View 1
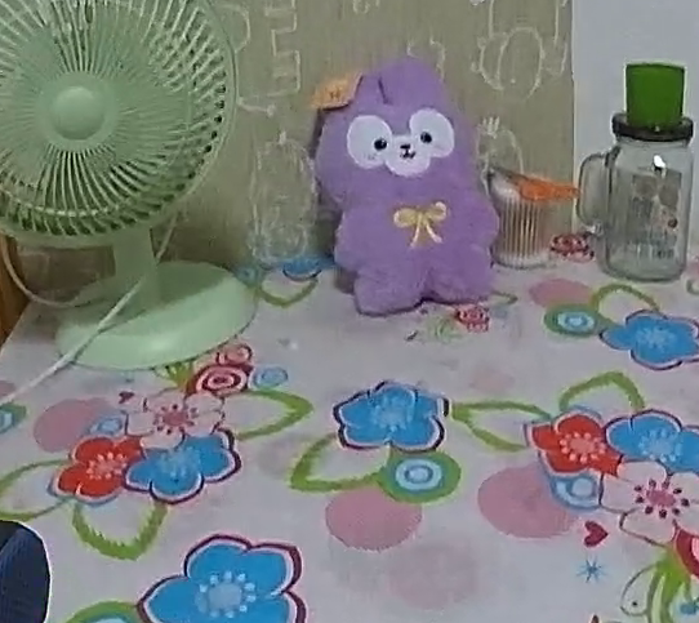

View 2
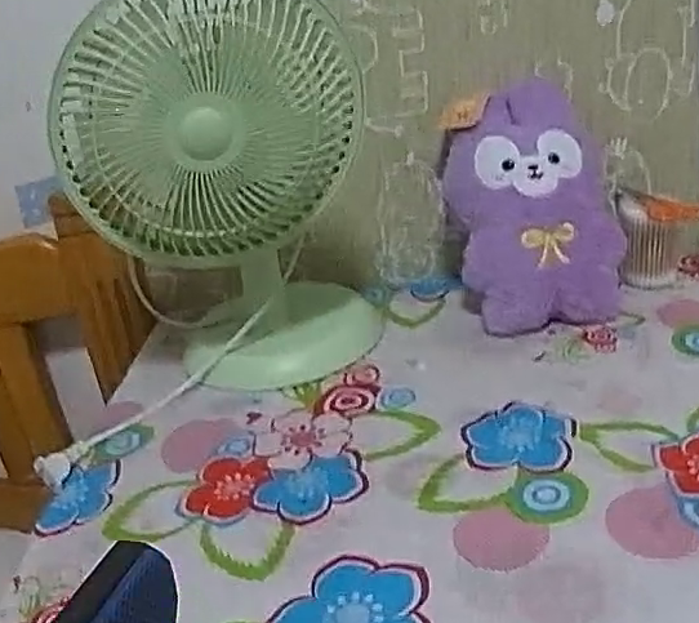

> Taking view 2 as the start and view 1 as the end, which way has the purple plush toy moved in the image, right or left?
left
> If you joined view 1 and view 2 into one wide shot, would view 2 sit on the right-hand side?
no
